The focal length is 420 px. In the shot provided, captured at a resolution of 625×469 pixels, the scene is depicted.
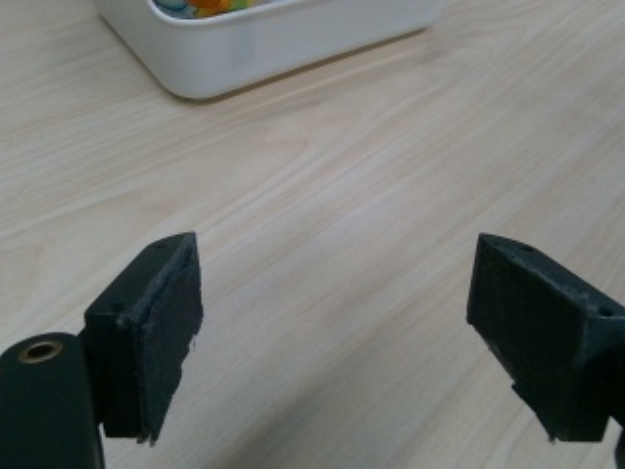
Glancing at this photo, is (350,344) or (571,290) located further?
(350,344)

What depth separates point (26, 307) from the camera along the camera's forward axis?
0.150m

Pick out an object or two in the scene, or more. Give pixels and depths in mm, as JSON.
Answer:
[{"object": "light wooden table", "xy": [354, 196], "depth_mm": 206}]

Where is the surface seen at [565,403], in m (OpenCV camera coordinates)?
(0.043, 0.029, 0.074)

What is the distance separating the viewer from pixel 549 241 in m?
0.208

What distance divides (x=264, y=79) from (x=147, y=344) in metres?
0.215

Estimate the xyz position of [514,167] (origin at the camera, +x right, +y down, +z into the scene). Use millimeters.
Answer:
(111, -37, 236)

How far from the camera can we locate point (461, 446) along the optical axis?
0.478ft

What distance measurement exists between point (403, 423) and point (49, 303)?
0.135m

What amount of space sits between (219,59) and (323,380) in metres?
0.157

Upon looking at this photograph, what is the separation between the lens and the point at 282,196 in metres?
0.199

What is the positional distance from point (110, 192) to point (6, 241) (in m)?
0.045

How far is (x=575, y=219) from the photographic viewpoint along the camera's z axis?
0.219 m

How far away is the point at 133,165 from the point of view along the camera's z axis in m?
0.198

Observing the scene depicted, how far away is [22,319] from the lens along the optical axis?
14.8 centimetres

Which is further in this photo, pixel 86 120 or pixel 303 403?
pixel 86 120

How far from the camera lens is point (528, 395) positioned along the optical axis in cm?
8.2

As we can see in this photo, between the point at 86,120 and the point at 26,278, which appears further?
the point at 86,120
